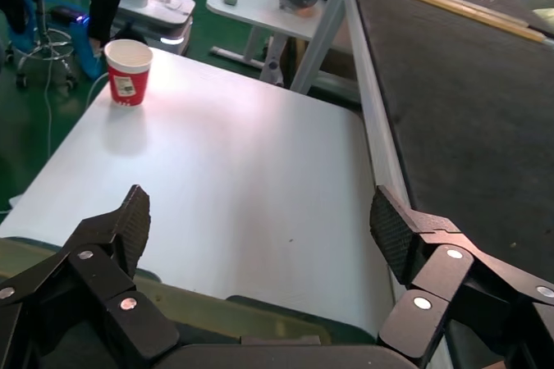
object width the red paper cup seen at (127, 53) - 0.075 m
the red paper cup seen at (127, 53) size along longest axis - 0.127 m
